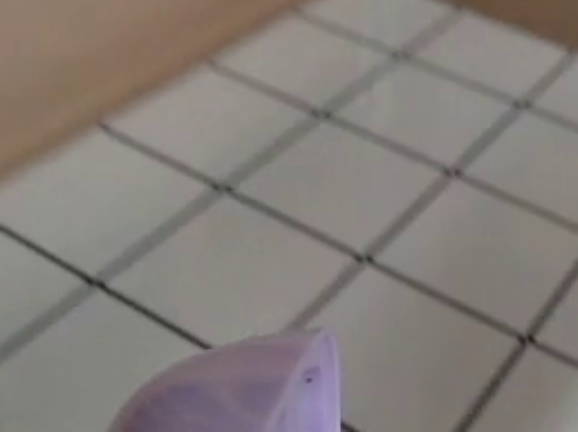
The range from the camera to the spot at pixel column 534, row 115 is 59.9 cm.
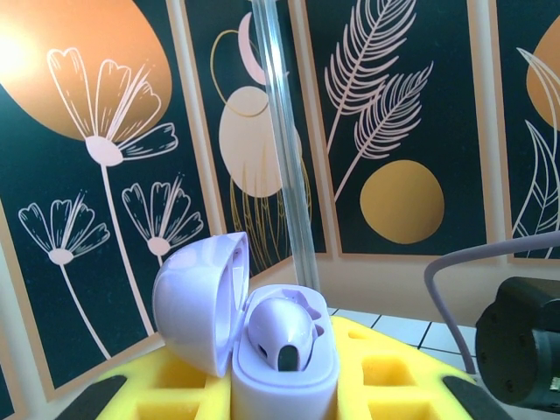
The range from the camera to the spot at pixel column 273, row 157 is 83.8 cm.
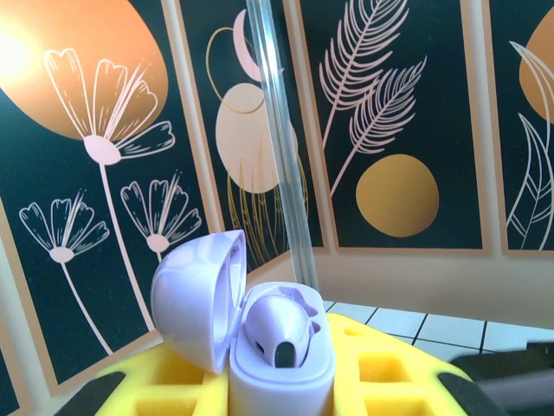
The range from the camera to the spot at pixel column 72, row 92 is 47.9 cm.
